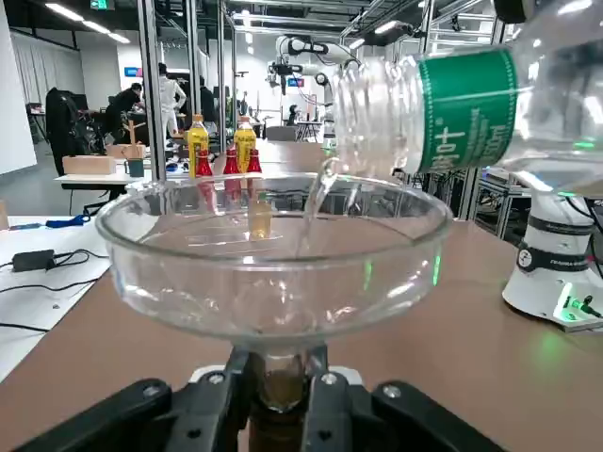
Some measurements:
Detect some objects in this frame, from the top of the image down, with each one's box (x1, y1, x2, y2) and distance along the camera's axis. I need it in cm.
1. yellow oil bottle: [187, 114, 211, 178]; 106.2 cm
2. yellow oil bottle: [235, 117, 256, 173]; 103.8 cm
3. red bottle: [223, 148, 239, 174]; 106.5 cm
4. red bottle: [195, 149, 213, 177]; 108.2 cm
5. cardboard box: [62, 155, 116, 174]; 197.3 cm
6. black power adapter: [12, 250, 56, 272]; 90.9 cm

